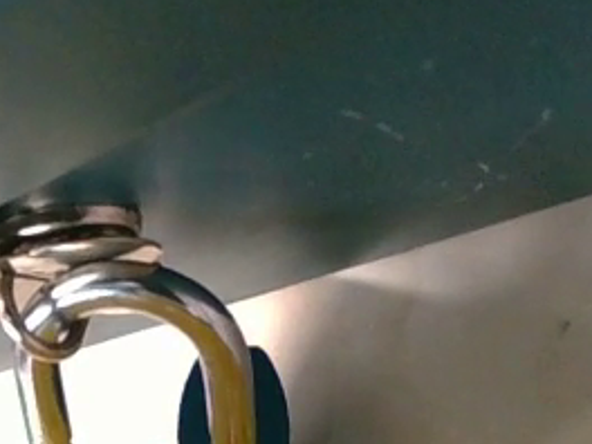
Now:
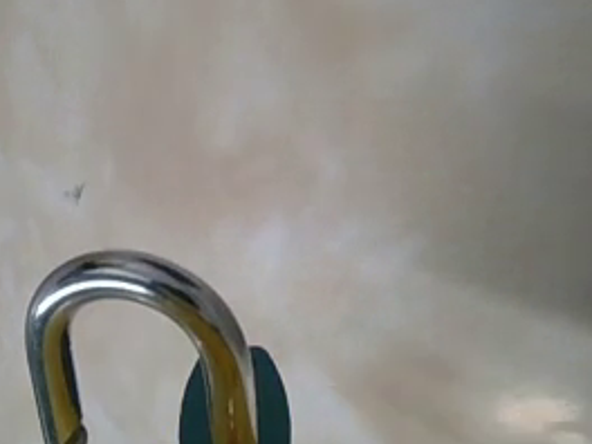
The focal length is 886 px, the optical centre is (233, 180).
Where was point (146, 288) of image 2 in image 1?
moved
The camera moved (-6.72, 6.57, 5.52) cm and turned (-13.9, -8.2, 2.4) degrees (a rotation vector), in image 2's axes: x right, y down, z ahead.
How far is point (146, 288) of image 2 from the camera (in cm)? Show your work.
In image 1: it moved, so can't triangulate
Depth ≈ 7.8 cm
